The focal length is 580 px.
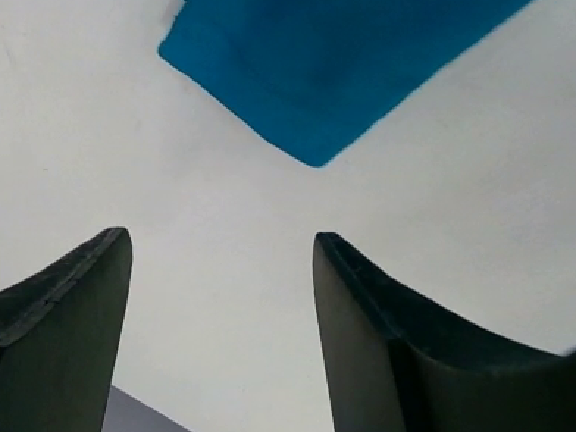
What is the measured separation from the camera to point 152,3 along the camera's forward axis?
0.185 meters

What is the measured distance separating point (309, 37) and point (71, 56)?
0.312ft

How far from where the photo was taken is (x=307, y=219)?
244 millimetres

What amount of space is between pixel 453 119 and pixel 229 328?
0.169 metres

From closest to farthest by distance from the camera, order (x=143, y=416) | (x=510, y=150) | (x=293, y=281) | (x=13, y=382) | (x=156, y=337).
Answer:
(x=13, y=382) < (x=510, y=150) < (x=293, y=281) < (x=156, y=337) < (x=143, y=416)

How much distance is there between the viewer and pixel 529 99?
19.0 centimetres

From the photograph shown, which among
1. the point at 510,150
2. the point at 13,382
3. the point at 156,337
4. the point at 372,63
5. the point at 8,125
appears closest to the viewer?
the point at 13,382

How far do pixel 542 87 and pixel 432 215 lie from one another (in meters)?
0.066

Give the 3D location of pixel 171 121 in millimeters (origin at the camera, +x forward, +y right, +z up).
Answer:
(219, -45, 37)

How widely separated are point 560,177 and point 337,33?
10.1 centimetres

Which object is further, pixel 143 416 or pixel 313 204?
pixel 143 416

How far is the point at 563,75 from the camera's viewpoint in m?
0.183

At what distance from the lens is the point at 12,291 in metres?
0.097

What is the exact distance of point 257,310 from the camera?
0.296 meters

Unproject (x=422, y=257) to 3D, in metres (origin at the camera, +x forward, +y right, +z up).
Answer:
(0.250, 0.056, -0.017)

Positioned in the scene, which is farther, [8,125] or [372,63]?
[8,125]

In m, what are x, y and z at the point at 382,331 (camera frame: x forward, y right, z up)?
(0.084, 0.013, -0.016)

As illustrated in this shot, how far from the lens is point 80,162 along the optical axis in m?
0.242

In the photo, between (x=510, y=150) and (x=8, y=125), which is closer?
(x=510, y=150)

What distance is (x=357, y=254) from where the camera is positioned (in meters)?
0.123

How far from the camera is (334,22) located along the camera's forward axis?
0.534 feet

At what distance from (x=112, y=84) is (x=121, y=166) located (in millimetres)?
41

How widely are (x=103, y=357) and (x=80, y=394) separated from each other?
0.057 feet
